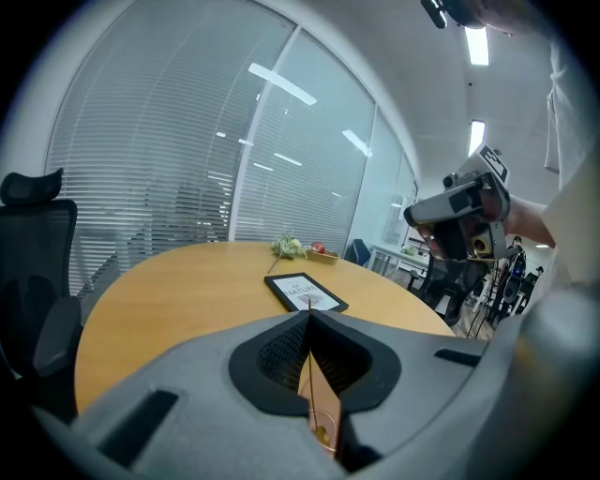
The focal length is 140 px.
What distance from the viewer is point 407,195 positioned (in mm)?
2273

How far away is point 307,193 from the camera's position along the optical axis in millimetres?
922

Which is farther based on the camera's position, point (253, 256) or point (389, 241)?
point (389, 241)

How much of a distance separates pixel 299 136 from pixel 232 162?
441mm

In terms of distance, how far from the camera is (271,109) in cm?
60.1

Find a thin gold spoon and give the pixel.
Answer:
[308,375]

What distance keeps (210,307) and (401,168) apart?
105.05 inches

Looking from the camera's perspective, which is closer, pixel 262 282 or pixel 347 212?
pixel 262 282

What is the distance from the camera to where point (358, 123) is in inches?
40.06

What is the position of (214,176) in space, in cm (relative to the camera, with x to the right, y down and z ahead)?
(-42.3, -30.0, 57.6)

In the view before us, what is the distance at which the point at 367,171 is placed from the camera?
1.264 meters

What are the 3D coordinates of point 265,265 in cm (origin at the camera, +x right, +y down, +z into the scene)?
(-13.8, 9.6, 50.6)

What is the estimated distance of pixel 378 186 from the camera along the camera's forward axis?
147.7 centimetres

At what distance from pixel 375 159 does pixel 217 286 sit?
1705 millimetres

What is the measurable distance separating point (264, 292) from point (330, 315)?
0.291 meters

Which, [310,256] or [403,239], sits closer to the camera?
[310,256]

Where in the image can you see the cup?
(323,434)

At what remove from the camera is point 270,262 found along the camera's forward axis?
0.540 meters

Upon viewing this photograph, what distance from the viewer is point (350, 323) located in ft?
0.279
